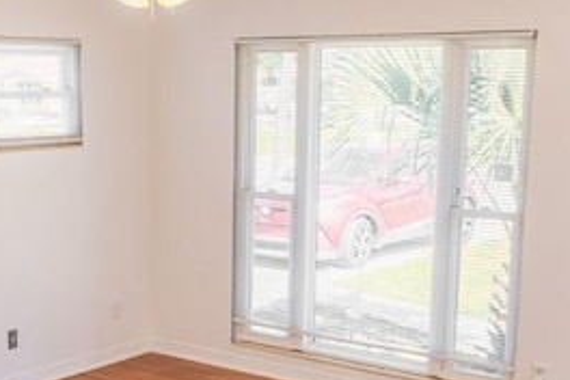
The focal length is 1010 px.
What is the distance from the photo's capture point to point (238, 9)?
6177 millimetres

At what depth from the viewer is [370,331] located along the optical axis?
5.99m

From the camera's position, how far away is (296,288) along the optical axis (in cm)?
624

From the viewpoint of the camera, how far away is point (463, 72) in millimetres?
5541

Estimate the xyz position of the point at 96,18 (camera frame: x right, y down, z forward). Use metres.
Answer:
(-1.15, -1.04, 6.14)

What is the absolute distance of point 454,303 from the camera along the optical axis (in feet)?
18.7

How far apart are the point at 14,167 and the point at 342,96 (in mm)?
1927

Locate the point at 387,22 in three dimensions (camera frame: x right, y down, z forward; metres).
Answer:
(0.54, -0.90, 5.67)

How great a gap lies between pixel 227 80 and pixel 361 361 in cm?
188

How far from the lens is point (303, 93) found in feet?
19.9

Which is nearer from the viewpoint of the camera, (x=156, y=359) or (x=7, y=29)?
(x=7, y=29)

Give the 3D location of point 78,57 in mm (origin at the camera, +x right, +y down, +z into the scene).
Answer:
(-1240, -799, 6052)

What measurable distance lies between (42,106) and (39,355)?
4.90 feet

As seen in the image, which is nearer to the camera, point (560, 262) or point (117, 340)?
point (560, 262)

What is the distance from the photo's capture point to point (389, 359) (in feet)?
19.5

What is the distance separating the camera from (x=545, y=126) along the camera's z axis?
5.30m

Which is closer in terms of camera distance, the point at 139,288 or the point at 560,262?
the point at 560,262

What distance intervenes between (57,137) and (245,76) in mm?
1202

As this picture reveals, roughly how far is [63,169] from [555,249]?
2.80m

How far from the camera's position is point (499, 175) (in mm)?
5494

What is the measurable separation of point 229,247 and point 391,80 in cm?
148
